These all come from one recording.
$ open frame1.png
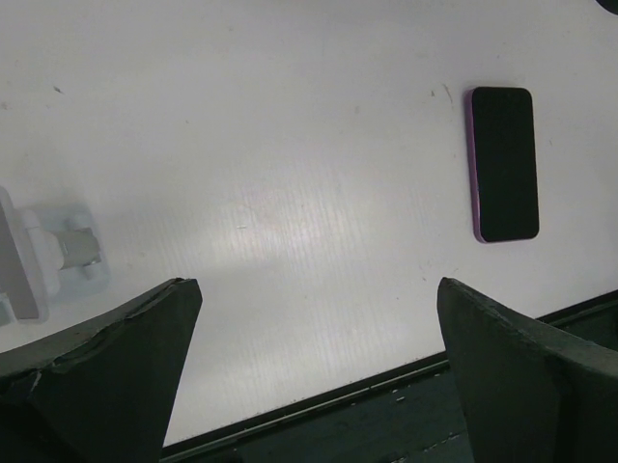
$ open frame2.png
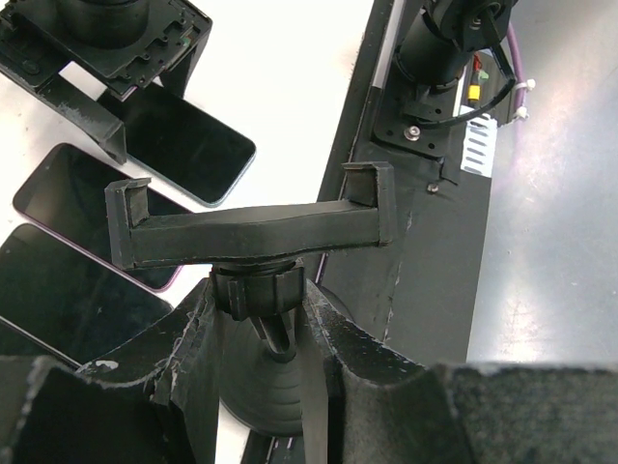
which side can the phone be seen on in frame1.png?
right
